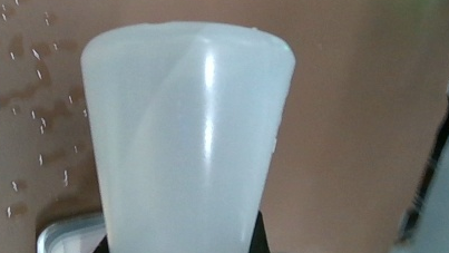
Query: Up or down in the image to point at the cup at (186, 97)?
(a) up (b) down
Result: a
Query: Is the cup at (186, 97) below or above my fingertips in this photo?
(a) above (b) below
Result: a
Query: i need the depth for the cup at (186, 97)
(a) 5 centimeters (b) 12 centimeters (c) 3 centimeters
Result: b
